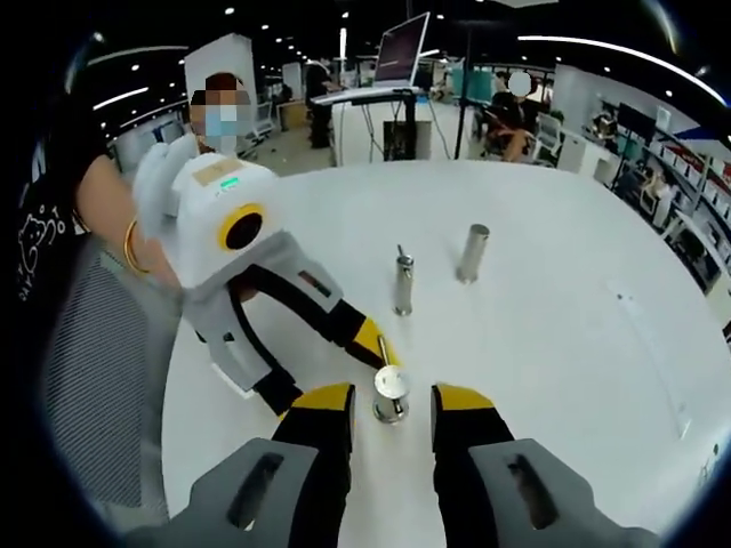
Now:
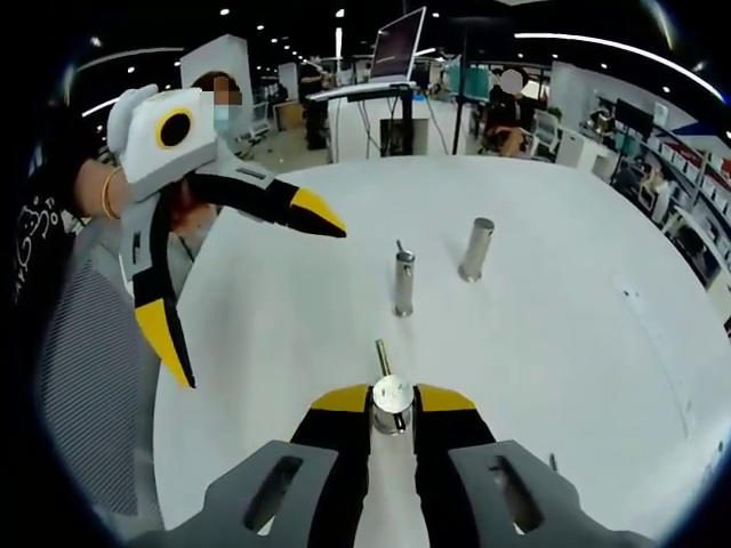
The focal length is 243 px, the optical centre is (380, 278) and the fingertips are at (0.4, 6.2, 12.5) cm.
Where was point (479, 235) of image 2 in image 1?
[475, 240]
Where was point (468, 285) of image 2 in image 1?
[465, 287]
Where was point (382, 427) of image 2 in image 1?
[382, 417]
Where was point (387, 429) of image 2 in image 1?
[387, 419]
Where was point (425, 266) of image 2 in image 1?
[424, 268]
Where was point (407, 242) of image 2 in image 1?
[407, 246]
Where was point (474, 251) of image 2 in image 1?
[470, 255]
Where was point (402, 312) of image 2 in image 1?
[402, 311]
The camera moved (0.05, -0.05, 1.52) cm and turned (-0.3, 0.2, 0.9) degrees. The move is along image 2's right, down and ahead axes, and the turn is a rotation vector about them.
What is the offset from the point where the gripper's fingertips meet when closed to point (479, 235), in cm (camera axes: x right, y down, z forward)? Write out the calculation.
Match in image 1: (475, 240)
Lens distortion: small
With the camera's turn undone = (475, 240) rotated by (0.3, -0.2, -0.9) degrees = (473, 237)
Shift in x = 473 - 479 = -6 px, too small to triangulate
Depth by eye ≈ 19.9 cm
Right of the camera ≈ 8.7 cm
Down from the camera ≈ -3.8 cm
Offset = (right, down, depth) - fingertips = (8.7, -3.8, 19.9) - (0.4, 6.2, 12.5) = (8.3, -10.0, 7.4) cm
Is that point where the fingertips would close? no
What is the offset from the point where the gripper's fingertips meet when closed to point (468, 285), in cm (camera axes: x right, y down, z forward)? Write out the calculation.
Match in image 1: (465, 287)
Lens distortion: small
With the camera's turn undone = (465, 287) rotated by (0.3, -0.2, -0.9) degrees = (464, 284)
Shift in x = 464 - 468 = -4 px, too small to triangulate
Depth by eye ≈ 23.1 cm
Right of the camera ≈ 8.8 cm
Down from the camera ≈ 0.7 cm
Offset = (right, down, depth) - fingertips = (8.8, 0.7, 23.1) - (0.4, 6.2, 12.5) = (8.4, -5.5, 10.6) cm
Is that point where the fingertips would close? no
